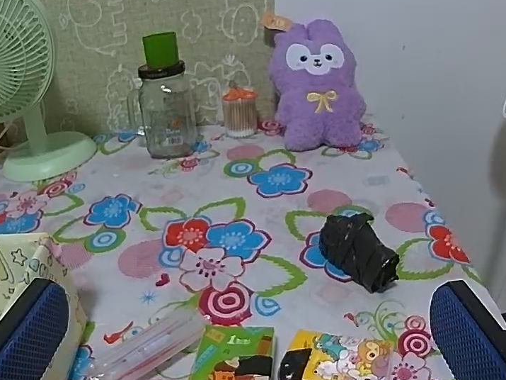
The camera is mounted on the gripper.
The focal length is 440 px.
Prompt: Identify the smaller object in real life: the crumpled black bag at (355, 248) or the purple plush bunny.
Response: crumpled black bag

Prompt: If the robot picked up the purple plush bunny, which way would it have to carry it in the image to reach the crumpled black bag at (355, 248), down or up?
Response: down

Prompt: So to get the purple plush bunny to the crumpled black bag at (355, 248), are we moving it closer to the camera or farther from the camera?
Response: closer

